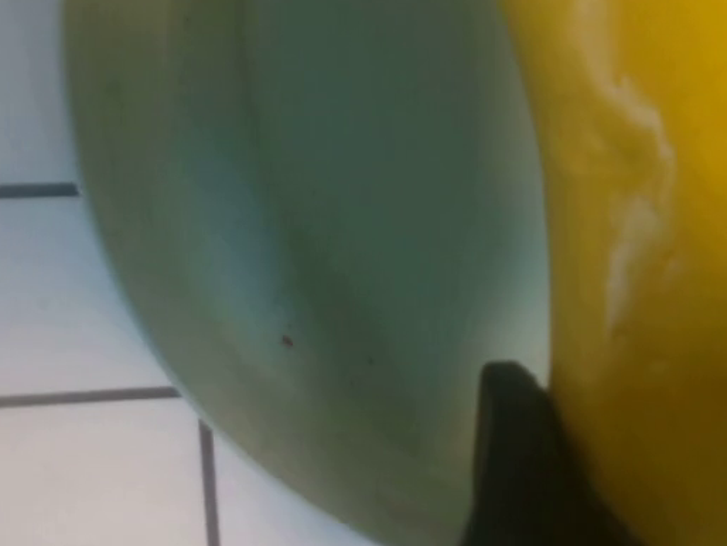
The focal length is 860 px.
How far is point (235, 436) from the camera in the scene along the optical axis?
0.556 feet

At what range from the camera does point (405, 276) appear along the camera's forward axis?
0.166 meters

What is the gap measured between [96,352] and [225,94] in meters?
0.056

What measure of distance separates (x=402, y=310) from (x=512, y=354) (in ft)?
0.080

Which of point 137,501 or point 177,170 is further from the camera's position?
point 137,501

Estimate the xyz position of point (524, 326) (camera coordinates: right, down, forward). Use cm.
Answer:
(3.2, 1.1, 17.1)

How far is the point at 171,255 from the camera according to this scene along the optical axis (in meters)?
0.155

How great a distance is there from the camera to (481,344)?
0.563 feet

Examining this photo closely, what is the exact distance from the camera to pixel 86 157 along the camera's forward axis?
0.141 metres

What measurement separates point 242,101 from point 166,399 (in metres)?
0.061

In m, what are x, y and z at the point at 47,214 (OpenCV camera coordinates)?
(-0.058, -0.011, 0.158)

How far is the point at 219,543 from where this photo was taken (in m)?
0.181

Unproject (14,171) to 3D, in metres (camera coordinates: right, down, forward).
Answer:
(-0.063, -0.018, 0.156)

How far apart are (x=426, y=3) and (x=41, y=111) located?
0.233 feet

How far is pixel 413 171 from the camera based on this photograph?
6.33 inches

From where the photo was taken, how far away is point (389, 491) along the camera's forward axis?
0.583 feet

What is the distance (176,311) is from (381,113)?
0.053m

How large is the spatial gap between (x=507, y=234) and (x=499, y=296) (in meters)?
0.013

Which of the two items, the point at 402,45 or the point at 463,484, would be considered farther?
the point at 463,484

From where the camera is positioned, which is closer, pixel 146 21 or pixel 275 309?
pixel 146 21

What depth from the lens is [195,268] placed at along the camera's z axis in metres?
0.159
